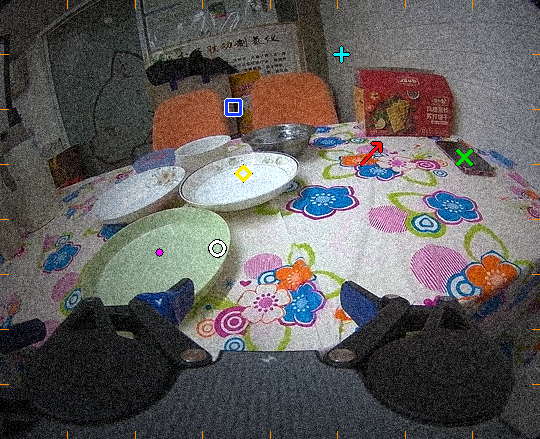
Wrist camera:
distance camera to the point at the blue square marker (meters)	1.22
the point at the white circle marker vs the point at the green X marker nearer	point at the white circle marker
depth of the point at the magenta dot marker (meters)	0.27
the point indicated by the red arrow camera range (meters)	0.47
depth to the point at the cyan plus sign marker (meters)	1.04
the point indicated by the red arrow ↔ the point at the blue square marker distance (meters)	0.97
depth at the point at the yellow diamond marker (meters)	0.41
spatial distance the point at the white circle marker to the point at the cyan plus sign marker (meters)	1.24
